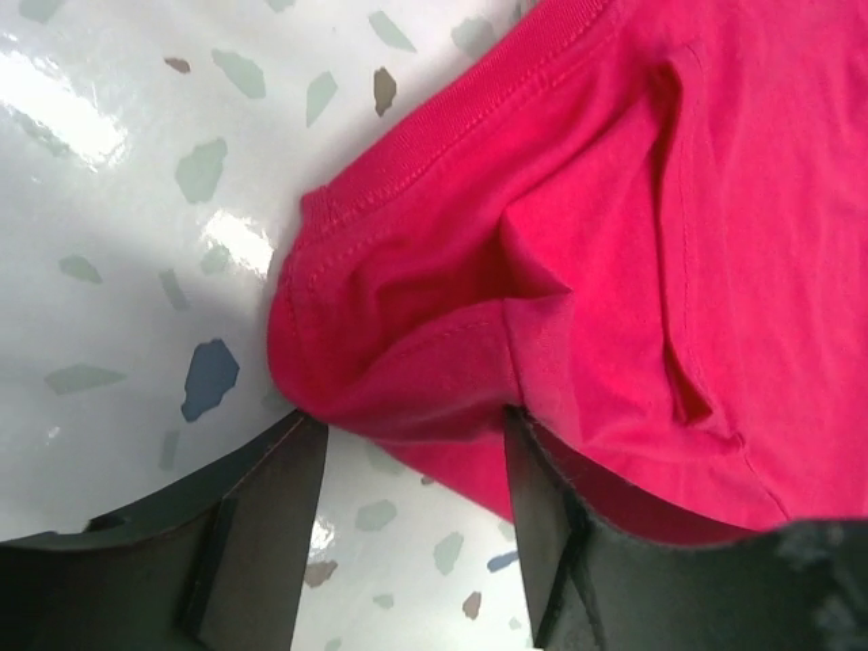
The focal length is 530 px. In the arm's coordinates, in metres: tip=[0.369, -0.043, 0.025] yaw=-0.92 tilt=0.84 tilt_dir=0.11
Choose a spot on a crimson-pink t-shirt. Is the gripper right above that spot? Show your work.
Crimson-pink t-shirt: pixel (606, 238)
Spot straight below the gripper: (413, 417)
Offset right in the picture ≈ 0.083 m
Offset up in the picture ≈ 0.051 m
Picture right, in the arm's axes = (cos(yaw), sin(yaw)) = (cos(-0.92), sin(-0.92)) = (0.606, -0.796)
Picture up, in the arm's axes = (-sin(yaw), cos(yaw)) = (0.796, 0.606)
Move = offset right * picture right + offset up * picture up = 0.083 * (0.606, -0.796) + 0.051 * (0.796, 0.606) = (0.091, -0.035) m
Target = tip + move = (0.369, -0.043) + (0.091, -0.035) = (0.460, -0.078) m
Length of the move = sqrt(0.091^2 + (-0.035)^2) = 0.097 m
Lined up (within 0.02 m)? 0.097 >= 0.02, so no
